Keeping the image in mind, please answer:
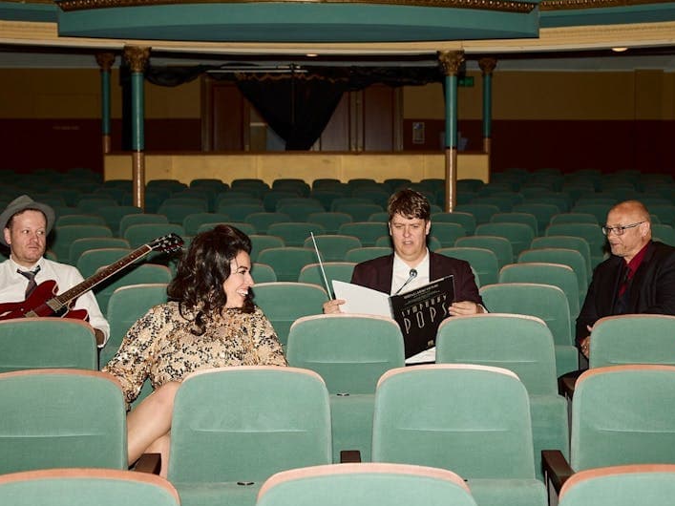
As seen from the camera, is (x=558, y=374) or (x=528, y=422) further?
(x=558, y=374)

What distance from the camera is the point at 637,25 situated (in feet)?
42.7

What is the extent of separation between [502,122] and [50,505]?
22.1m

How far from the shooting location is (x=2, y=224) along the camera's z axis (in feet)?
17.0

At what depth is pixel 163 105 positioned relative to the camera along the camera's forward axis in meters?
22.7

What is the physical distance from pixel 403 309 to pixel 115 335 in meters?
1.74

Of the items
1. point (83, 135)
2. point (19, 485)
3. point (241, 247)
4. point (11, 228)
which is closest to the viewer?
point (19, 485)

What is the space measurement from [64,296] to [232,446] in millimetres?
1982

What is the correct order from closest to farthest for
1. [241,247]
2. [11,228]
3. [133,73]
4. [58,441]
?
[58,441]
[241,247]
[11,228]
[133,73]

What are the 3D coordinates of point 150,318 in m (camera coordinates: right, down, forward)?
(-0.76, 0.27, 4.04)

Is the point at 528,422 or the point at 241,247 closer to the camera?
the point at 528,422

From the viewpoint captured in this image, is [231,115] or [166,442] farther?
[231,115]

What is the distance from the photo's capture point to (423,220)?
497cm

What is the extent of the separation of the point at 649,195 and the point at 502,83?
10.5 m

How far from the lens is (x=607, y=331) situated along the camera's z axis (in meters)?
4.59

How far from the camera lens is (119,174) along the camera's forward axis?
17.4 meters

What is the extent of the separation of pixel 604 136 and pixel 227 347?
20.9 metres

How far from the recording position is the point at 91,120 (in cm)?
2284

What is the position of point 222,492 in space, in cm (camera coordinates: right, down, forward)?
(-37, 76, 317)

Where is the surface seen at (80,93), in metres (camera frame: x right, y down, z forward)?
(-5.83, -3.63, 22.67)

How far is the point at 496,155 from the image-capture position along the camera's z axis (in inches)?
931

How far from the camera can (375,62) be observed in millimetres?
21143

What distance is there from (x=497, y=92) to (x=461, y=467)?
20.9 metres
